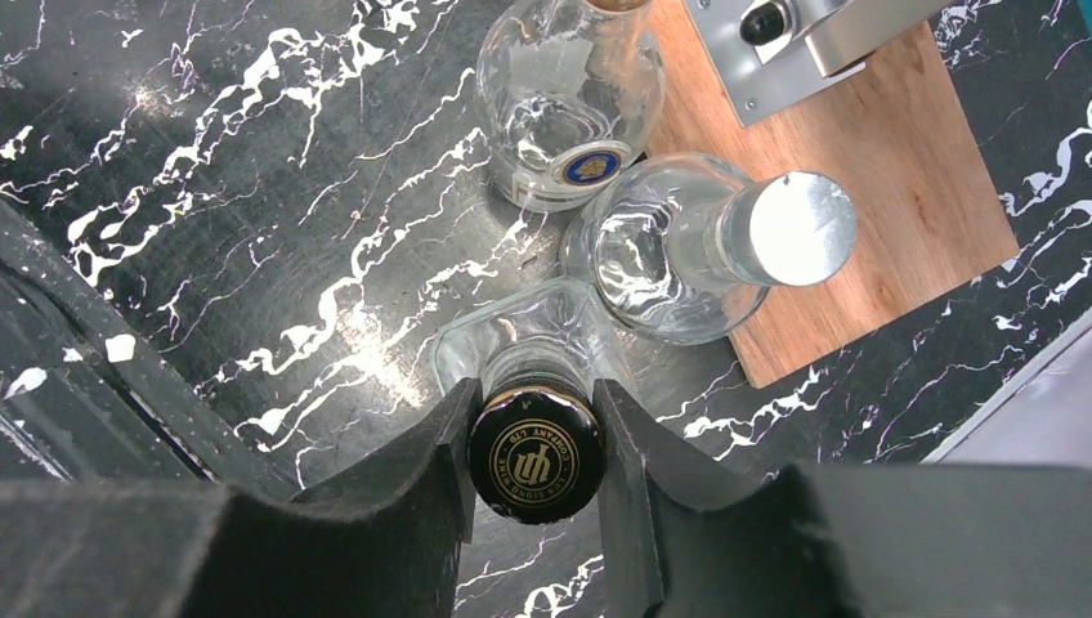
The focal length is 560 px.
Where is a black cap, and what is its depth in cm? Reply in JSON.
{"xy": [536, 457], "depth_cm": 11.8}
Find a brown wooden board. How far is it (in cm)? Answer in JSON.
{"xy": [877, 134], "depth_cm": 39.3}
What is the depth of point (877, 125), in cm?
39.2
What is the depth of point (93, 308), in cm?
37.4
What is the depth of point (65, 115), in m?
0.362
